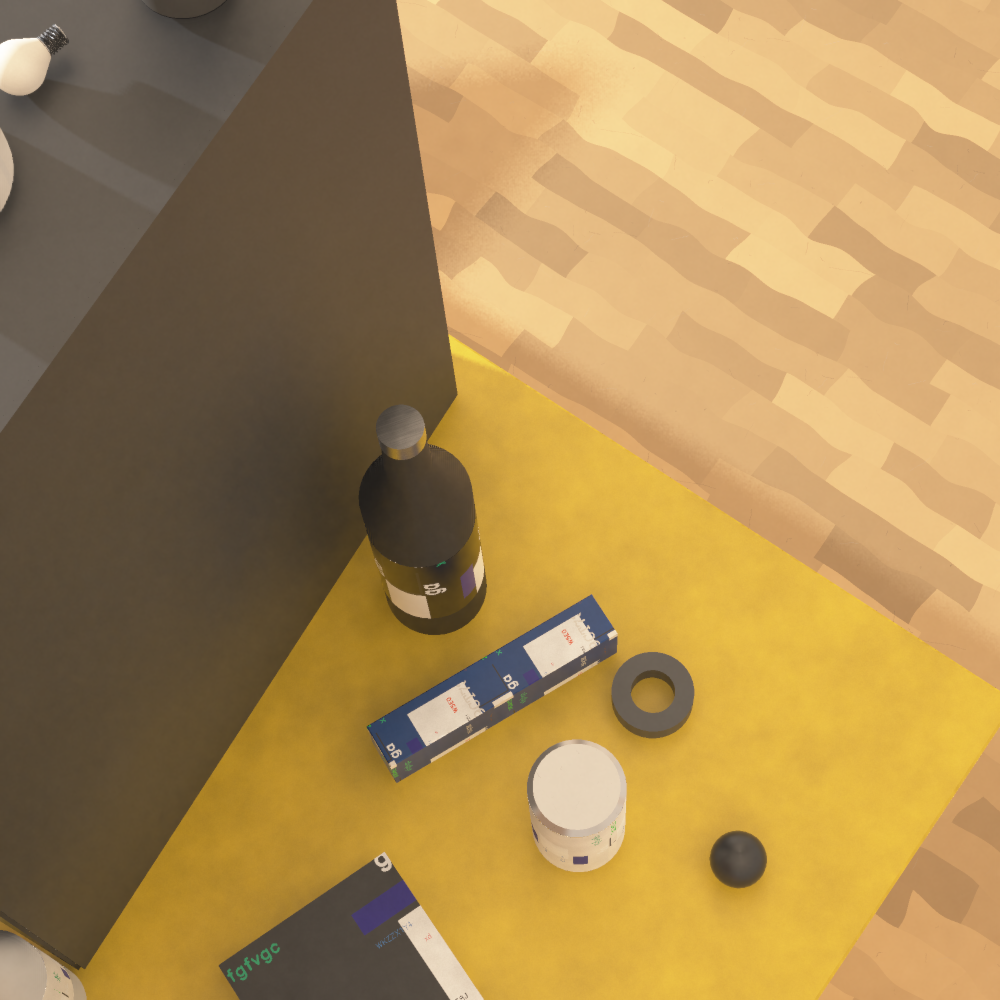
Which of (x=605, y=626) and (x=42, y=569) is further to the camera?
(x=605, y=626)

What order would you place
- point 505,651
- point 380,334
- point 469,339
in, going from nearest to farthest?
1. point 380,334
2. point 505,651
3. point 469,339

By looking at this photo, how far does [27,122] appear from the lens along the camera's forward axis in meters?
1.041

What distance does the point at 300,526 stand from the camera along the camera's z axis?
1.448 meters

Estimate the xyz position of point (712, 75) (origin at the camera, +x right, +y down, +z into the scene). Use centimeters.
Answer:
(26.2, -52.3, 261.5)

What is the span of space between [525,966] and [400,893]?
0.332 feet

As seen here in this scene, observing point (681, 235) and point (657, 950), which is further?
point (681, 235)

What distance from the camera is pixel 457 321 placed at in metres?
2.508

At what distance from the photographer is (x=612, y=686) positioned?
5.023 feet

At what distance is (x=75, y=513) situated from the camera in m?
1.101

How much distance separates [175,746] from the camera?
1435mm

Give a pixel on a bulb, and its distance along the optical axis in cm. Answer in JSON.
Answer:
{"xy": [28, 60], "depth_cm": 102.6}

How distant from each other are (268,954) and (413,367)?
0.421 m

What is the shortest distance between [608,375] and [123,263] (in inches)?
58.84

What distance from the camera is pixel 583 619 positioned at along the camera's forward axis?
4.989ft

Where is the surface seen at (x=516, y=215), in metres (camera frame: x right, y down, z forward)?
(0.020, -0.342, 2.556)

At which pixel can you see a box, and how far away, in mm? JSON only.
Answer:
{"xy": [493, 688], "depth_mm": 1505}

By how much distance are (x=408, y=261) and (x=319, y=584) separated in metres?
0.285

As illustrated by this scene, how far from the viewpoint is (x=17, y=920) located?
1.320 metres
